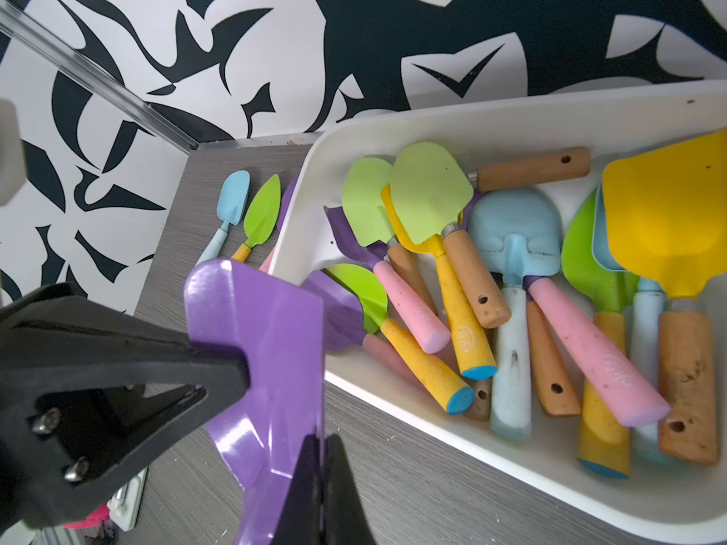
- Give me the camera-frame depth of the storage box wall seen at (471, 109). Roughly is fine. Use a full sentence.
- The camera is 11 inches from the storage box wall seen at (471, 109).
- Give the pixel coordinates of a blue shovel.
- (231, 202)
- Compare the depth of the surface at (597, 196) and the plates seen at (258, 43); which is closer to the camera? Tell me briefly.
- I can't find the plates in this picture.
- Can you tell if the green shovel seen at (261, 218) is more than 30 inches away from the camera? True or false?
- false
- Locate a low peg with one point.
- I can't find the low peg in this picture.
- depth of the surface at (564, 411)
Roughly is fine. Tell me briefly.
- I'd say 9 inches.
